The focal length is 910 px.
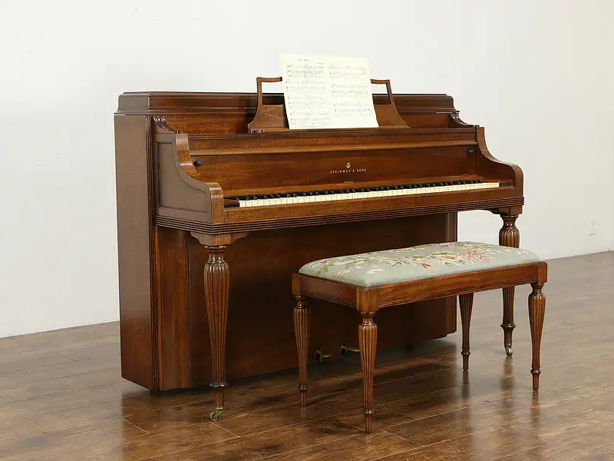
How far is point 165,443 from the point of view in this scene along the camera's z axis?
2922 mm

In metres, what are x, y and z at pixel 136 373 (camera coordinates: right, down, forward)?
(-0.66, 0.55, 3.51)

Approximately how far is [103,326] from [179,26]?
162 cm

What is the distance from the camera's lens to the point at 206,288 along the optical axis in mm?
3091

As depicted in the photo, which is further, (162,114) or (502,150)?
(502,150)

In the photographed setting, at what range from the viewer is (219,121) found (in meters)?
3.43

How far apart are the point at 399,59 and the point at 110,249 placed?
220cm

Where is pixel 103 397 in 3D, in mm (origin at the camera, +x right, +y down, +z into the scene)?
(-765, 629, 3429)

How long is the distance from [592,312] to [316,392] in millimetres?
1995

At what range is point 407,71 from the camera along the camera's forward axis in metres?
5.73

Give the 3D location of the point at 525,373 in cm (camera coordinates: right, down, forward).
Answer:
(88, 58, 369)

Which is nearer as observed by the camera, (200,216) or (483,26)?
(200,216)

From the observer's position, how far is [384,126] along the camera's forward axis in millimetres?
3814

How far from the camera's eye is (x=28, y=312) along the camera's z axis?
448 centimetres

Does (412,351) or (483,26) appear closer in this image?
(412,351)

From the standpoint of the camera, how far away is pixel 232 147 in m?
3.32

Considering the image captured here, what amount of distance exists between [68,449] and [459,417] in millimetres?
1310

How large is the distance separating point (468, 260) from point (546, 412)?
1.95ft

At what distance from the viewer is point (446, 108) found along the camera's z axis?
4.13 metres

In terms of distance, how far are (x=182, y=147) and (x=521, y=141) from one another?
3.81 m

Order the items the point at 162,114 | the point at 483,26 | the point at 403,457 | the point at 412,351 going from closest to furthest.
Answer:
the point at 403,457, the point at 162,114, the point at 412,351, the point at 483,26

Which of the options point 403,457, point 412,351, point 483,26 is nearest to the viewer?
point 403,457

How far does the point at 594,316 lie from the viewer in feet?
15.4
